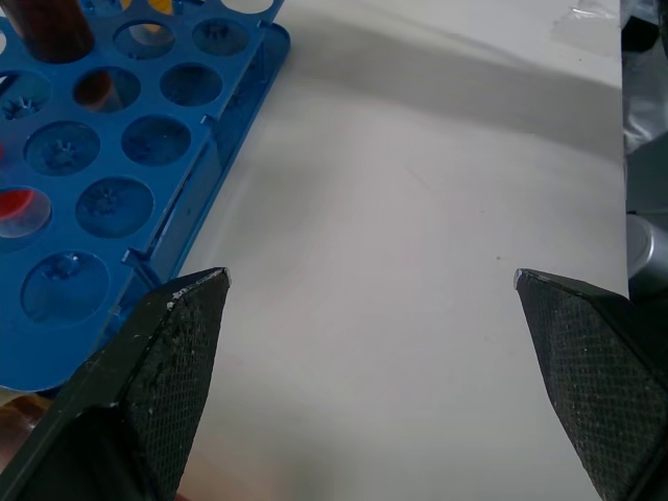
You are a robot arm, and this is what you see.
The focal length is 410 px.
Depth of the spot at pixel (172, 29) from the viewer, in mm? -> About 197 mm
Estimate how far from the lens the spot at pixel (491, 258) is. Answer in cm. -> About 22.0 cm
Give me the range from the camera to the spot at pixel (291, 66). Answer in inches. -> About 10.3 in
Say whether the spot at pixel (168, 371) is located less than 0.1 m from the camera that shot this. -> Yes
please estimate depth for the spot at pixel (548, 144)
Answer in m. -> About 0.263 m
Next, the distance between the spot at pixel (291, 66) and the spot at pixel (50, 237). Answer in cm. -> About 17.8 cm
